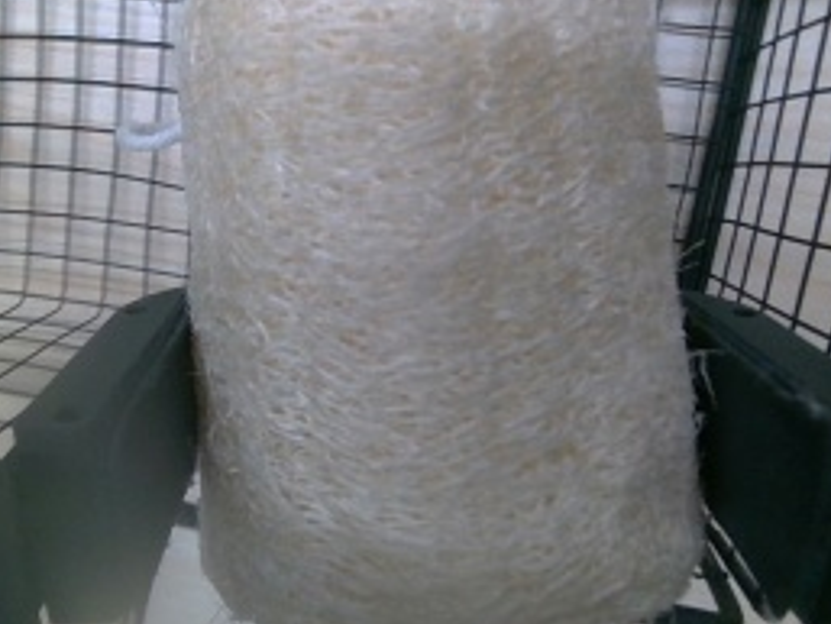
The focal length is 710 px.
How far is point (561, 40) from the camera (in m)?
0.069
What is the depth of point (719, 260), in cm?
17.8
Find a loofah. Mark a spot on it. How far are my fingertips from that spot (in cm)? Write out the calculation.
Where the fingertips would meet: pixel (423, 331), depth ~ 11.2 cm
Loofah: pixel (451, 509), depth ~ 7.1 cm
Forward = object depth - fingertip depth = 7.1 - 11.2 = -4.1 cm
Right of the fingertips ~ 0.0 cm
Down from the fingertips ~ 1.6 cm
Total distance = sqrt(forward**2 + right**2 + down**2) = sqrt((-4.1)**2 + 0.0**2 + 1.6**2) = 4.4 cm
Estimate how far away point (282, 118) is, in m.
0.070
